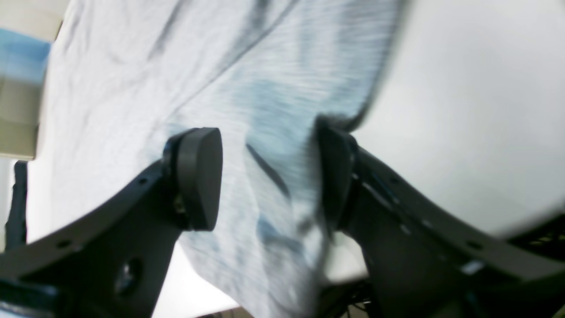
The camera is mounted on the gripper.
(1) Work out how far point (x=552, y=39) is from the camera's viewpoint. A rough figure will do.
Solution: Estimated at 8 centimeters.
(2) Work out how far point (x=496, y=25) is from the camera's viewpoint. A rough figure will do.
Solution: Estimated at 9 centimeters.
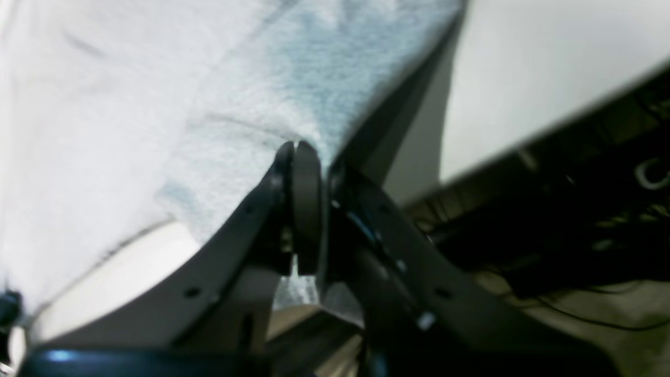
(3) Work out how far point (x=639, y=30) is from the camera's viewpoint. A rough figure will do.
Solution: Estimated at 9 centimeters.
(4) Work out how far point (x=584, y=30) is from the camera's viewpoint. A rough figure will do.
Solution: Estimated at 10 centimeters.
